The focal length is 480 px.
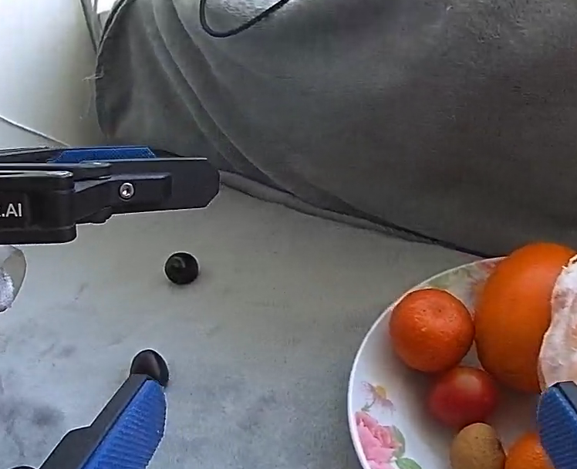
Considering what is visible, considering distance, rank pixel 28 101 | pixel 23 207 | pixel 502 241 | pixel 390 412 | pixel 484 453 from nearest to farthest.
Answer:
pixel 23 207 → pixel 484 453 → pixel 390 412 → pixel 502 241 → pixel 28 101

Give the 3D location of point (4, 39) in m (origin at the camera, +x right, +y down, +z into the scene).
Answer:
(-0.316, -0.211, 0.420)

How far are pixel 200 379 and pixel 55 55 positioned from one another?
0.417m

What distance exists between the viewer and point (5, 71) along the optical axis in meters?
0.434

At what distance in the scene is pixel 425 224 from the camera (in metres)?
0.325

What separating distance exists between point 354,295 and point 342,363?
55mm

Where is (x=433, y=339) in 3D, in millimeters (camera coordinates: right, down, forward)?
(65, 47, 203)

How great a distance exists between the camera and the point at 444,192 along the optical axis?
0.299 m

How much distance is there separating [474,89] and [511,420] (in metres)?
0.174

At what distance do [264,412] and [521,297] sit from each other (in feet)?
0.473

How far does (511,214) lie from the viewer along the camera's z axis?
0.279 meters

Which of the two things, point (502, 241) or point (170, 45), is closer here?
point (502, 241)

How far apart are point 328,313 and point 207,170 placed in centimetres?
14.7

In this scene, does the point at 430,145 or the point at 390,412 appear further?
the point at 430,145

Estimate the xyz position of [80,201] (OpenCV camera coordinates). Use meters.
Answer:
(-0.064, -0.010, 0.135)

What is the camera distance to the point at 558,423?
8.9 centimetres

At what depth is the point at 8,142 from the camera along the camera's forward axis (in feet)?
1.510

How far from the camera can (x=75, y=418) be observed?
0.850 feet

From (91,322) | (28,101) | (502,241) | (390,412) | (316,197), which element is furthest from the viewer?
(28,101)

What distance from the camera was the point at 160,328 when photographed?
0.314 m

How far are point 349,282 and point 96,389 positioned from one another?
0.183m

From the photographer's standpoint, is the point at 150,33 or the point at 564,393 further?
the point at 150,33

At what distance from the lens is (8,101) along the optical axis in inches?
17.57
